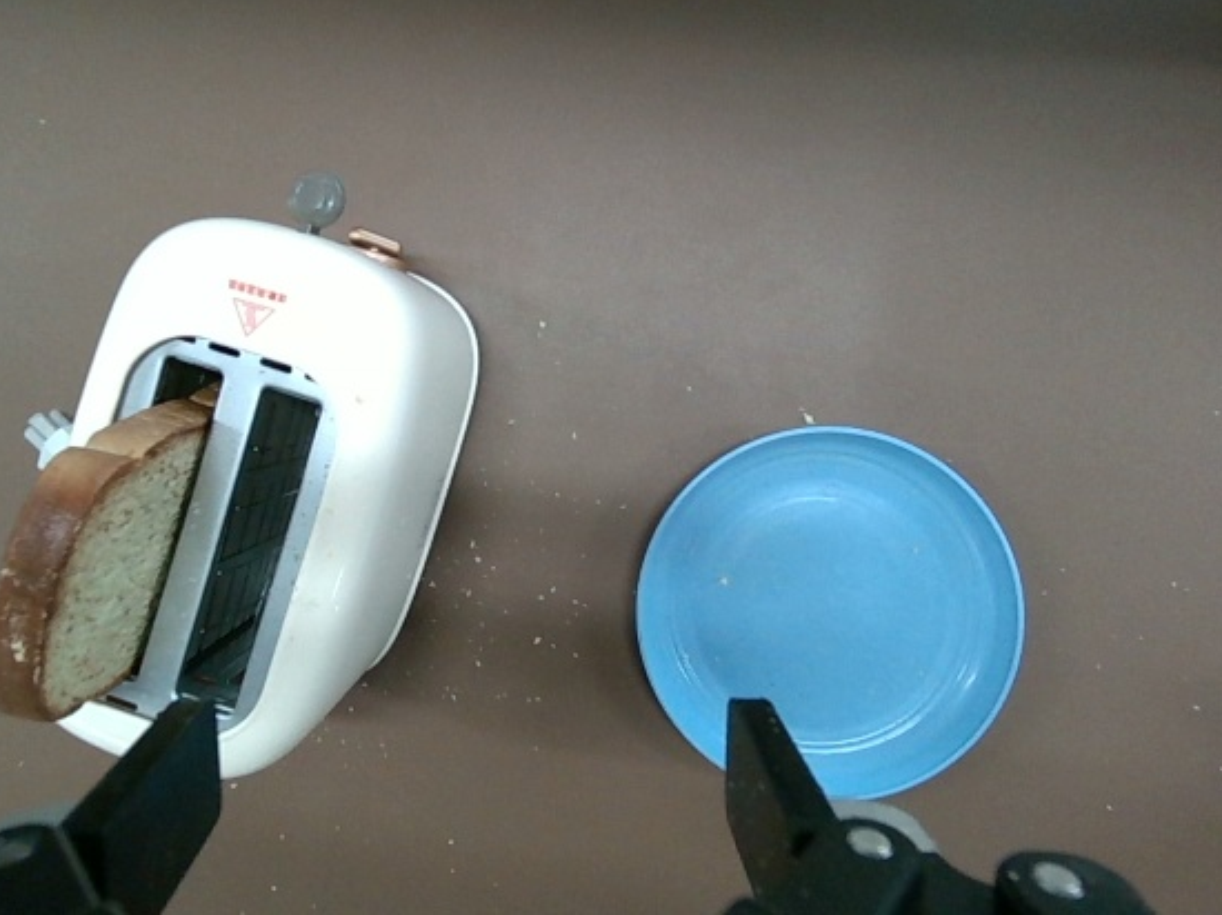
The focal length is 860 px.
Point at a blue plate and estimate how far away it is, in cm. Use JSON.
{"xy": [829, 576], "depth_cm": 46.6}
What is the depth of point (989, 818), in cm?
46.6
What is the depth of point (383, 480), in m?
0.333
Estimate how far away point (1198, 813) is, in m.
0.457
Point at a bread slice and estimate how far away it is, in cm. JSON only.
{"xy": [101, 520], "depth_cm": 27.9}
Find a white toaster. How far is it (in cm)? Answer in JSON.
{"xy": [341, 358], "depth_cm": 32.6}
